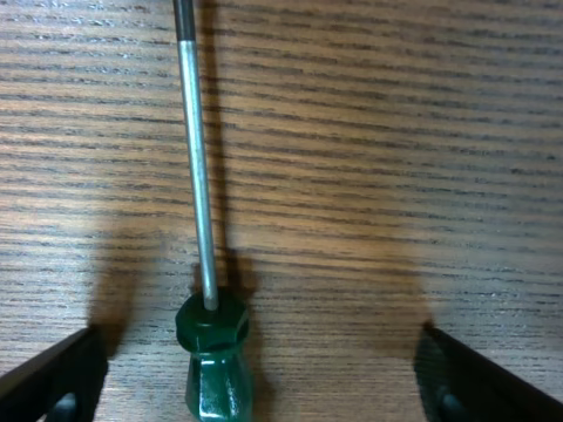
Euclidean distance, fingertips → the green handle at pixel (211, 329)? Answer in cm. 2.2cm, roughly.
